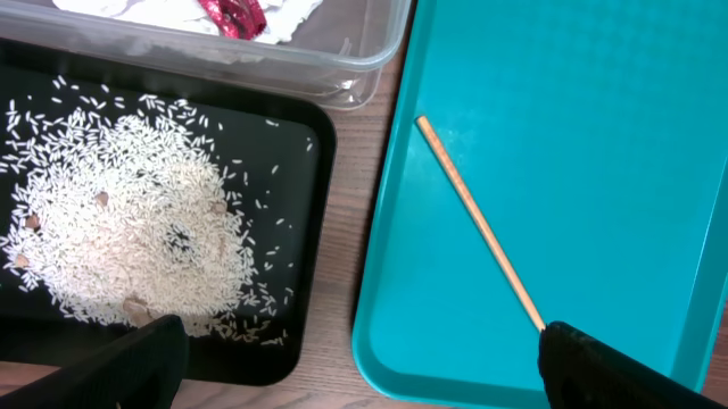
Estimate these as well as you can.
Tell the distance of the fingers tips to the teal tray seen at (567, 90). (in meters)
Close to 0.281 meters.
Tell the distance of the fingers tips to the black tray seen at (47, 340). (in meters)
Close to 0.271 meters.
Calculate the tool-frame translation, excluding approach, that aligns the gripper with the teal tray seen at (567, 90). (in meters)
It's 0.160 meters right and 0.027 meters up in the gripper's frame.
